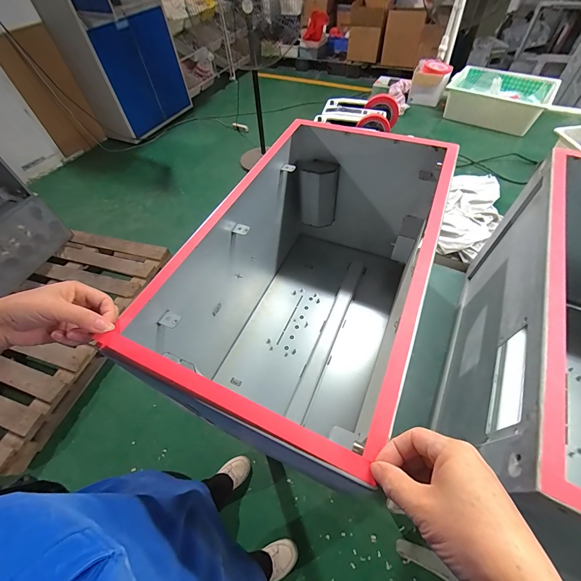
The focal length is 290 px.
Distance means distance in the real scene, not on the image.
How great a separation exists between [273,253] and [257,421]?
0.490 meters

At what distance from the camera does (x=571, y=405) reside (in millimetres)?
536

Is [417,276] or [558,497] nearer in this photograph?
[558,497]

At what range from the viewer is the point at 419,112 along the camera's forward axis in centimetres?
129.3

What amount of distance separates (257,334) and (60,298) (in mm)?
401

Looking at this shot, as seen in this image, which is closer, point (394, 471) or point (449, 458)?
point (449, 458)

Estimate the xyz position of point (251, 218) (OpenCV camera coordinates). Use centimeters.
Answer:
(-7.2, -13.2, 52.7)

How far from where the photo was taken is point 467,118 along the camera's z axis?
46.52 inches

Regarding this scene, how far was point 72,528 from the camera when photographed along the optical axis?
0.680ft

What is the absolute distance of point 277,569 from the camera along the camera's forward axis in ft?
2.995

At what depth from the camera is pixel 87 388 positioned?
1338 millimetres

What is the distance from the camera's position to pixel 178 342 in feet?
1.516

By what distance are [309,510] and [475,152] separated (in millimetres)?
1557

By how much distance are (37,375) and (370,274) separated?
57.55 inches

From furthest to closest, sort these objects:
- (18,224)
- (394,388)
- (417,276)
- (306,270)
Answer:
(18,224) → (306,270) → (417,276) → (394,388)

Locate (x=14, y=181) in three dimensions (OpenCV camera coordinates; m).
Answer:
(-1.384, -0.547, 1.444)

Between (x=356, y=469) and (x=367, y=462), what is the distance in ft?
0.035

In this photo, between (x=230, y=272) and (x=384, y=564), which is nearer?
(x=230, y=272)

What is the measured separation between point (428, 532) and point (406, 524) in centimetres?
113.0

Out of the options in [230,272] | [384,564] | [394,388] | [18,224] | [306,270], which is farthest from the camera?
[18,224]

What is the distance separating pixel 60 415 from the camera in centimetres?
125.6

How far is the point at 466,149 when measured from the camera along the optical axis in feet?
3.998

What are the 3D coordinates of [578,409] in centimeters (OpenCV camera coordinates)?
(53.2, 21.9, 53.2)
